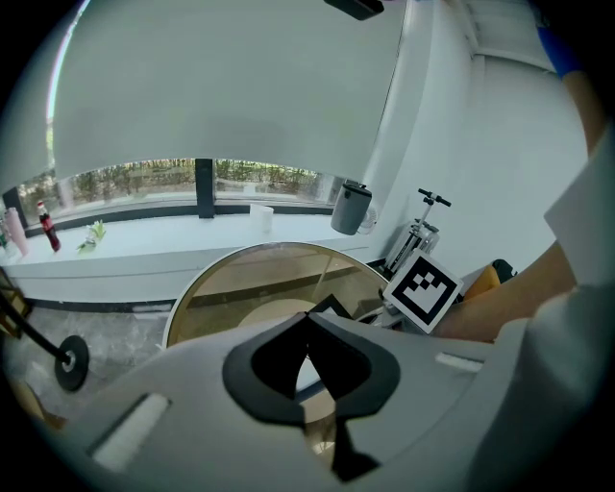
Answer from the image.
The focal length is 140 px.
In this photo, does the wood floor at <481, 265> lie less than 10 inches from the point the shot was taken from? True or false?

no wood floor in view

Locate a white cup with one point.

<260, 214>

grey bin visible? True or false?

true

Of the spot at <342, 206> and the spot at <309, 258>, is the latter farther from the camera? True or false?

false

